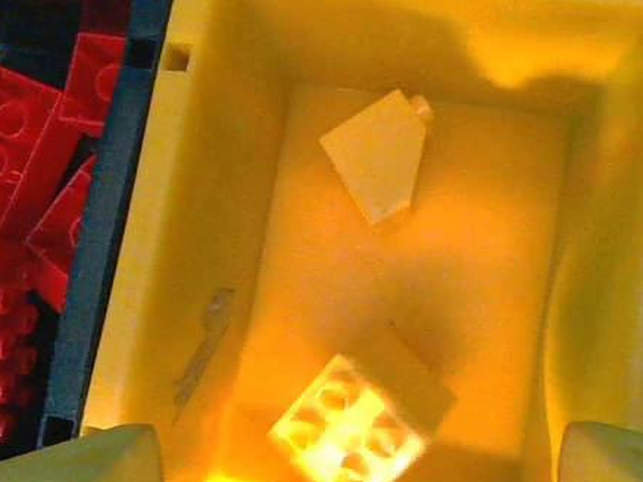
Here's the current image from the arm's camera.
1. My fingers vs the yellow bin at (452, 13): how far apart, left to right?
2 cm right or so.
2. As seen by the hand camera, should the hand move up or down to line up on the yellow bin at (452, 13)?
Up, in the camera frame.
